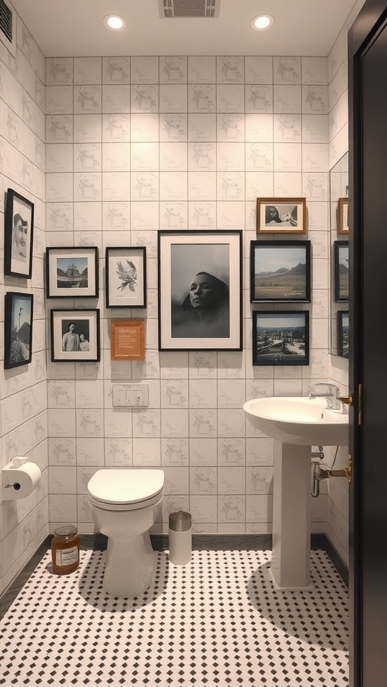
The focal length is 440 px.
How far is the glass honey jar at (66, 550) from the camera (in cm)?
237.1
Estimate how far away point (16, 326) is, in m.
2.158
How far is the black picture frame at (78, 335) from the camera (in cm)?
257.4
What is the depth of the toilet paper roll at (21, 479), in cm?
201.8
